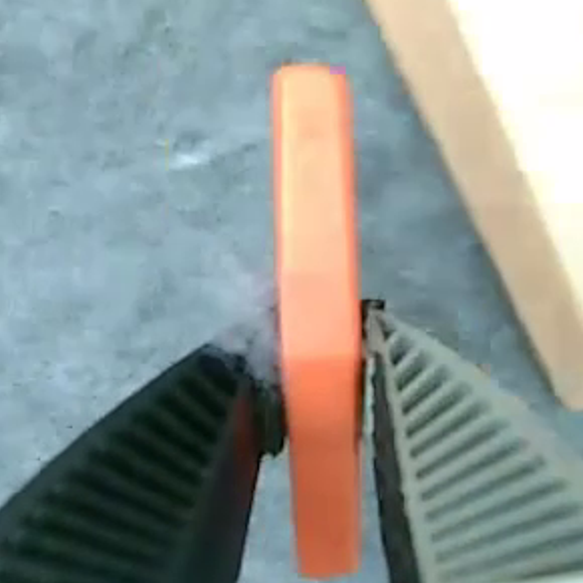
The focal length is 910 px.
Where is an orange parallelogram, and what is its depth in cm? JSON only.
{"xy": [318, 264], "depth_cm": 11.3}
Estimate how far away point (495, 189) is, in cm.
14.3
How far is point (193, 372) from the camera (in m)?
0.115
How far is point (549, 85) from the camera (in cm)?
14.0
